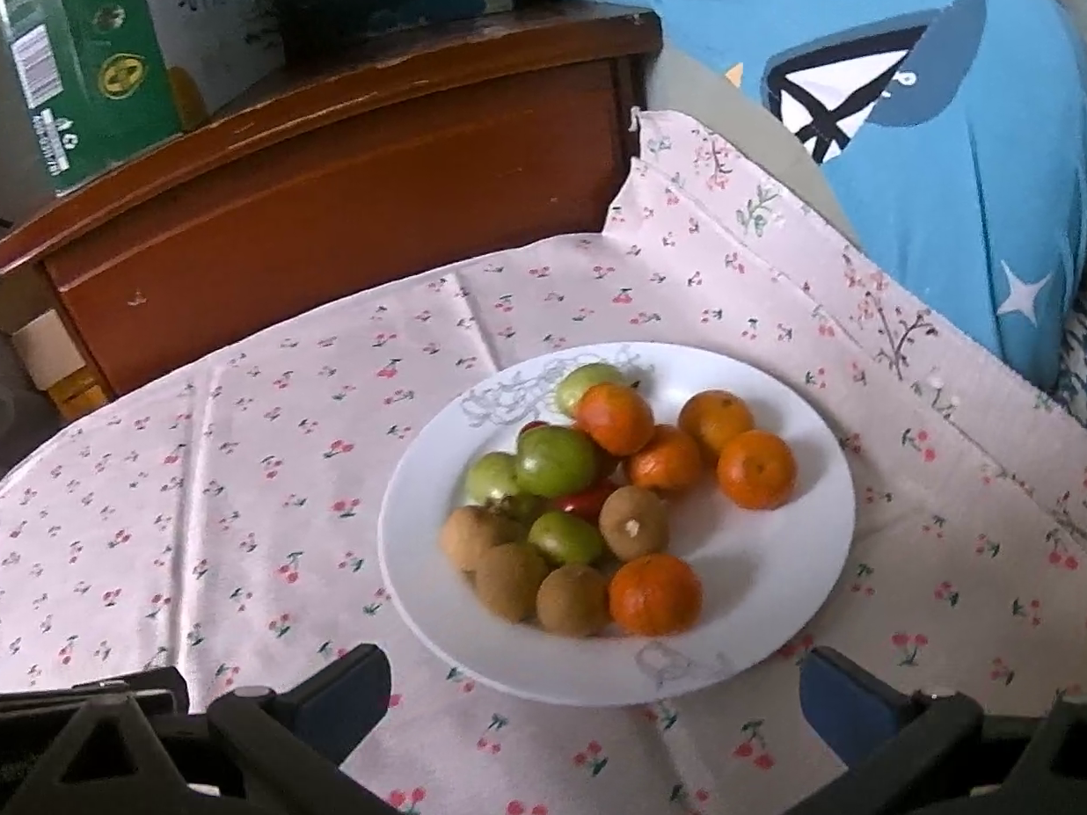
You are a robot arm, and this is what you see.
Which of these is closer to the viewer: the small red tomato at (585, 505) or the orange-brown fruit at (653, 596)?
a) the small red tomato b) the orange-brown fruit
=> b
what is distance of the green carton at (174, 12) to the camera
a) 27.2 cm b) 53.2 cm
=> a
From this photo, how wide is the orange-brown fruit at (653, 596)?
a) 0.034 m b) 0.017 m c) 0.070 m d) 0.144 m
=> a
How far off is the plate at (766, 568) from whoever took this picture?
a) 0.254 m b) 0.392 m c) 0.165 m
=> a
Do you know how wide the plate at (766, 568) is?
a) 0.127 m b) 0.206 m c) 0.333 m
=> b
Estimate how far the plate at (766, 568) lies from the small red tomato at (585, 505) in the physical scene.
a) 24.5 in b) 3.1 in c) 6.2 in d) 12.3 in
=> b
